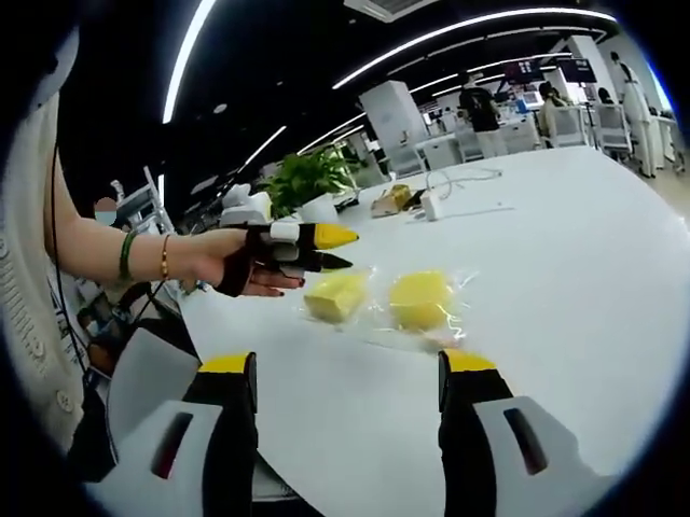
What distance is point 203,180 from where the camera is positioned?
435.5 centimetres

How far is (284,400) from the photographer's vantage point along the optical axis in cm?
24.3

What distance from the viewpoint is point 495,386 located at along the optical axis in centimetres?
6.4

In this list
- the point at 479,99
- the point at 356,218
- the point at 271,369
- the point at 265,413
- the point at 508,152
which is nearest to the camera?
the point at 265,413

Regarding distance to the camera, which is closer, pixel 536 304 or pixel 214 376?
pixel 214 376

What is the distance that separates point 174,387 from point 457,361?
17.57 inches

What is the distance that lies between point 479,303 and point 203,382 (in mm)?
285

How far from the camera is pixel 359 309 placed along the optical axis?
1.164 ft

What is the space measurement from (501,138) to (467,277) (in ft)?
9.11

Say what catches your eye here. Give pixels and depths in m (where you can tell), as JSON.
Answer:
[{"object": "square block", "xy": [334, 296], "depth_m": 0.343}, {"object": "round block", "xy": [421, 298], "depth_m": 0.254}, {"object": "potted plant", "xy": [318, 205], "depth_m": 0.857}, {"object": "table", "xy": [561, 248]}]

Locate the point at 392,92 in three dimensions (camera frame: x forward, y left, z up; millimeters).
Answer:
(4219, -1084, 3805)

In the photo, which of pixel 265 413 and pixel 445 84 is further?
pixel 445 84

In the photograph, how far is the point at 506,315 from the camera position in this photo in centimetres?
20.7

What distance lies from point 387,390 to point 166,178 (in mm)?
5226

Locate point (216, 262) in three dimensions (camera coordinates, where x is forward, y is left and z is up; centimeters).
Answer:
(24.8, 16.1, -0.9)

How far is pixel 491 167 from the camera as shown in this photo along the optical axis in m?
0.70

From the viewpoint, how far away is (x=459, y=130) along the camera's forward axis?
251.2 centimetres

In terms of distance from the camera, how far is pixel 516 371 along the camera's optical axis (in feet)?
0.48
